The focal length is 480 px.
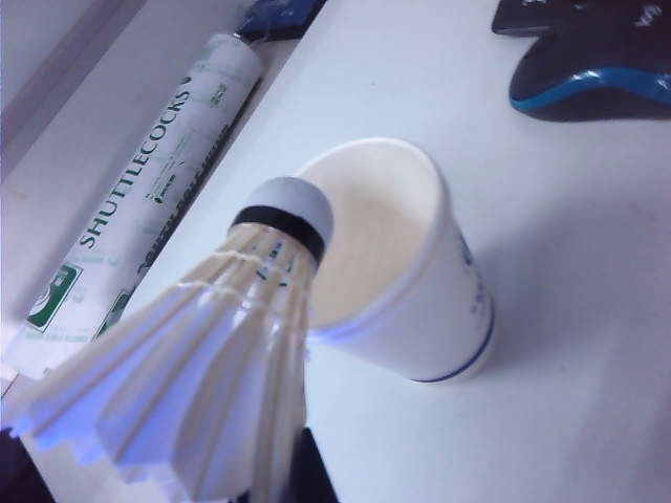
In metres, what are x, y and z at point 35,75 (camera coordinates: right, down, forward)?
(-0.315, -0.179, 0.491)

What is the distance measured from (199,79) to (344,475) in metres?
0.437

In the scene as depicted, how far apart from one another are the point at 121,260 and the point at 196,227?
127mm

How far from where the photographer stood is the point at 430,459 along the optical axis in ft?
0.627

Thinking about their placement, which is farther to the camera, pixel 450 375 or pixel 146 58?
pixel 146 58

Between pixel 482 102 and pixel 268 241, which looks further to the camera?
pixel 482 102

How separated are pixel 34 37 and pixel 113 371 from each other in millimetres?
549

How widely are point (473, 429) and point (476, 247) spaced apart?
8.3 cm

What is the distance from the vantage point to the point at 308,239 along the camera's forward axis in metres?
0.116

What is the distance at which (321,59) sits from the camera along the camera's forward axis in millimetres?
400

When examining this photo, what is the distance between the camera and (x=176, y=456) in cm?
6.9

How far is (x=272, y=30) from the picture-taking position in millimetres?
580

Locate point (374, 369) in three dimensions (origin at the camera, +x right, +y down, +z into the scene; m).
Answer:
(0.016, 0.056, 0.225)

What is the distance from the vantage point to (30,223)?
508mm

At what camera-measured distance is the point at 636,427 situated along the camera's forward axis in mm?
160

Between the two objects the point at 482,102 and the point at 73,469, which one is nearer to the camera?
the point at 482,102

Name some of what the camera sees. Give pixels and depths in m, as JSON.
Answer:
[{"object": "badminton", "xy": [204, 393], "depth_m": 0.076}, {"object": "cup", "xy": [419, 284], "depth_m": 0.134}, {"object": "shuttlecock tube", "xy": [158, 178], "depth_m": 0.474}]

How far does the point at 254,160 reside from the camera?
377mm
